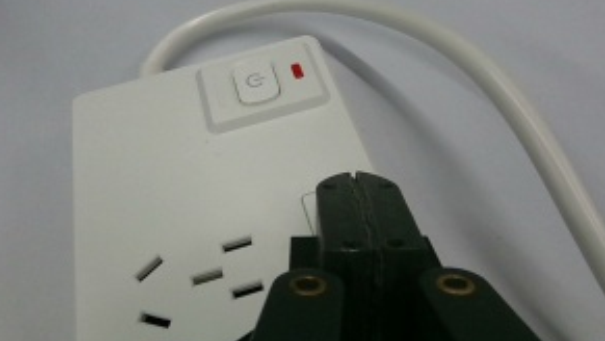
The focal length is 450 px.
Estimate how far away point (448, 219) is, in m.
0.142
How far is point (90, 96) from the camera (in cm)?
14.8
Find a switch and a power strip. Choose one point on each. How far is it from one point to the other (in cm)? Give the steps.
Switch: at (256, 84), depth ≈ 14.0 cm
Power strip: at (208, 142), depth ≈ 13.4 cm
Difference across the image ≈ 2.3 cm
Depth difference = 14.0 − 13.4 = 0.6 cm
Distance = √(difference across the image² + depth difference²) = √(2.3² + 0.6²) = 2.4 cm
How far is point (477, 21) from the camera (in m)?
0.186
